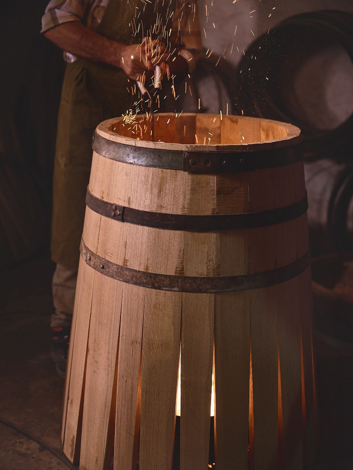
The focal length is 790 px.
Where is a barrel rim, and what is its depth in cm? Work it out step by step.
Location: (239, 148)
Edge pixels: (97, 134), (301, 139)
Apparent size = sqrt((301 - 97)^2 + (139 - 134)^2) = 204 px
Actual size: about 60.0 cm
Distance = focal length * actual size / apparent size = 790 * 60.0 / 204 = 232.4 cm
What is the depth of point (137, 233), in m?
2.32
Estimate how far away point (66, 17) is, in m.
2.89
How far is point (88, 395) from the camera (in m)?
2.51
